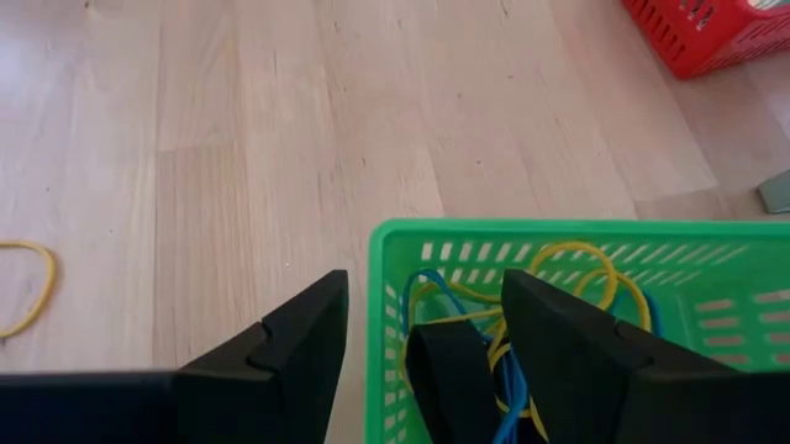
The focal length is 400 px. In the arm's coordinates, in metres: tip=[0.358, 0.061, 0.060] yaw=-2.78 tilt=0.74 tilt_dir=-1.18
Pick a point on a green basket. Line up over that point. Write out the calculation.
Green basket: pixel (395, 247)
Where the gripper would land: (424, 323)
Gap right in the image ≈ -0.011 m
Gap up in the image ≈ 0.019 m
Image right, in the arm's axes = (cos(yaw), sin(yaw)) = (cos(-2.78), sin(-2.78)) = (-0.935, -0.354)
Image up, in the arm's axes = (-sin(yaw), cos(yaw)) = (0.354, -0.935)
Move = gap right × image right + gap up × image up = -0.011 × (-0.935, -0.354) + 0.019 × (0.354, -0.935) = (0.017, -0.014) m
Goal = tip + move = (0.358, 0.061) + (0.017, -0.014) = (0.375, 0.047) m
Distance to move = √(0.017² + (-0.014)²) = 0.022 m
Lined up before the move (within 0.02 m)? 0.022 ≥ 0.02, so no
